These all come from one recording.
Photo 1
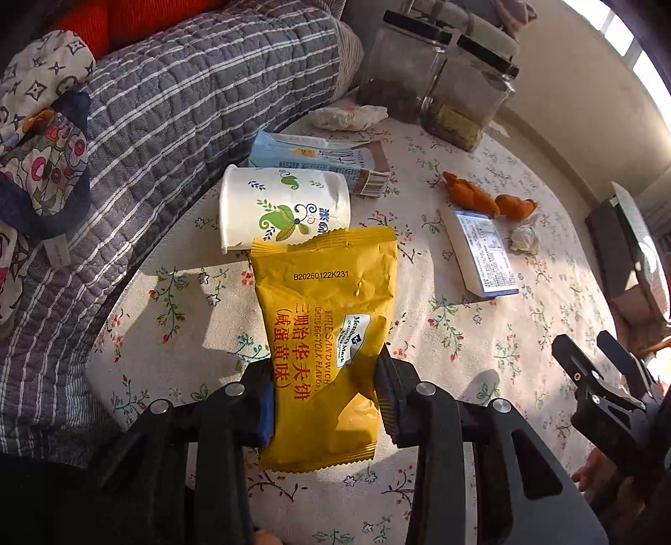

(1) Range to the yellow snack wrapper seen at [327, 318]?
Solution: 9.7 cm.
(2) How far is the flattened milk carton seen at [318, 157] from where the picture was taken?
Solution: 20.6 cm.
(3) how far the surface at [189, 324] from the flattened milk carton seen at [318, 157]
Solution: 17.0 cm.
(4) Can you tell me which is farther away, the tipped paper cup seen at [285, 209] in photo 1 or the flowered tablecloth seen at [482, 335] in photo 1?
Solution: The flowered tablecloth.
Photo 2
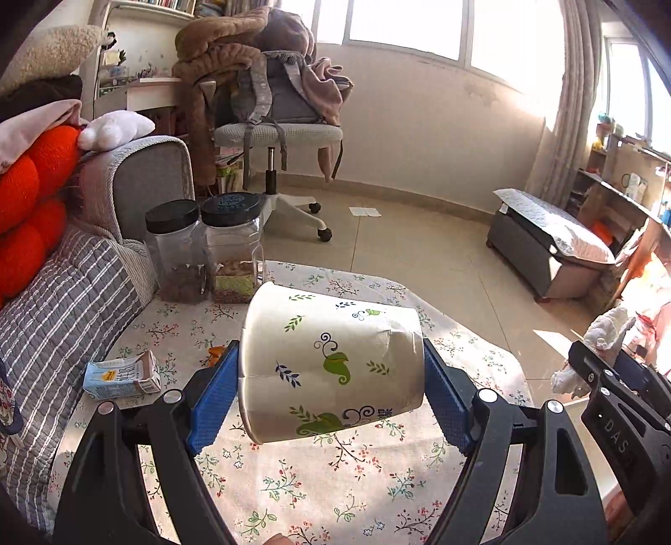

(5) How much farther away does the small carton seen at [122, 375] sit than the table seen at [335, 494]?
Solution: 4.0 cm.
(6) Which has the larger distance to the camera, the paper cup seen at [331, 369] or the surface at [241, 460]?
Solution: The surface at [241, 460].
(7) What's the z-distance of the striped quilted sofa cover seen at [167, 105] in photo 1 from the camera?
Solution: 12.4 cm.
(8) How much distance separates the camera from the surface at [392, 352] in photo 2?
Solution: 9.9 cm.
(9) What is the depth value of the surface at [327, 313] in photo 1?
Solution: 9.7 cm.
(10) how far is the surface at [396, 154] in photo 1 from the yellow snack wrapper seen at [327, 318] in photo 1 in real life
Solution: 25.6 cm.
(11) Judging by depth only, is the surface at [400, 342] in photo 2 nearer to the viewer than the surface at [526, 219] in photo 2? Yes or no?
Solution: Yes.
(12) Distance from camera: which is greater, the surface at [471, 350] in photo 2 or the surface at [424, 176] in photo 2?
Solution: The surface at [424, 176] in photo 2.
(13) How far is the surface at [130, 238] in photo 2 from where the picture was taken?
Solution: 34.8 cm.
